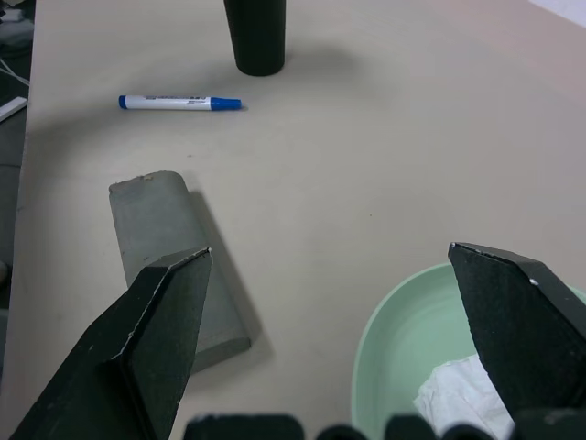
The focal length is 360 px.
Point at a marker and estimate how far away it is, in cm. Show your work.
Location: (141, 103)
Opposite edges: (119, 102), (241, 104)
Size in the image = sqrt((241 - 119)^2 + (104 - 102)^2) = 122 px
Physical size: about 12.1 cm
Distance from the camera = focal length * physical size / size in the image = 360 * 12.1 / 122 = 35.7 cm
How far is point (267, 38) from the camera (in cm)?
38.1
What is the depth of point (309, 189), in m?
0.306
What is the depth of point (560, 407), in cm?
6.4
